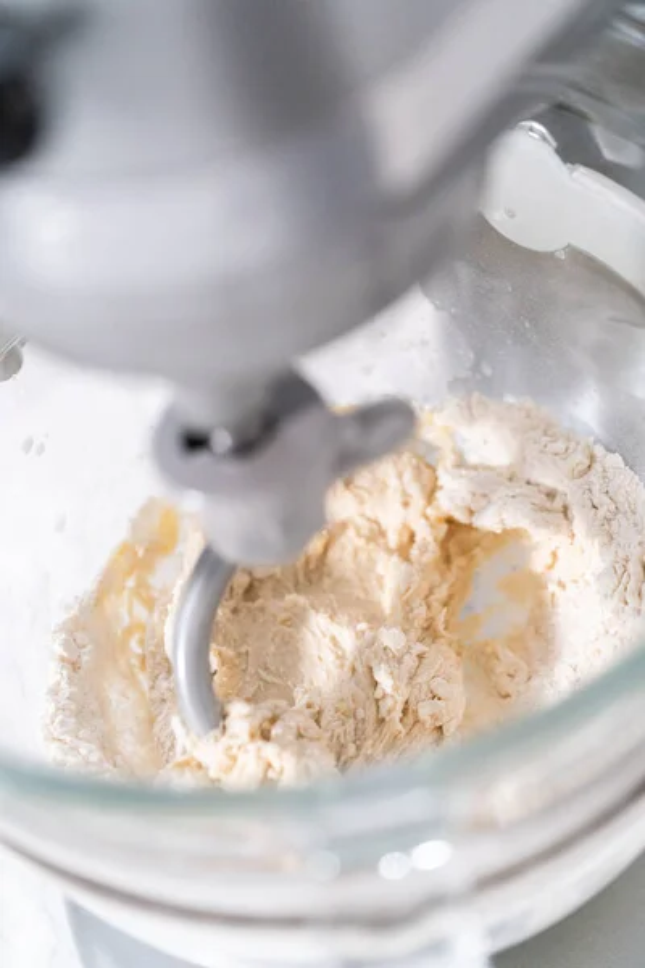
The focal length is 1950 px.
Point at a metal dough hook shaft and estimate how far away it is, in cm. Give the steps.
Pixel: (199, 642)
Edge pixels: (192, 731), (207, 546)
Span in pixels = sqrt((207 - 192)**2 + (731 - 546)**2) = 186 px
Real span ~ 6.5 cm
Distance = focal length * real span / span in pixels = 1950 * 6.5 / 186 = 68.1 cm
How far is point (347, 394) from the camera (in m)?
0.81
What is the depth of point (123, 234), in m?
0.46
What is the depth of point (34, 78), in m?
0.47
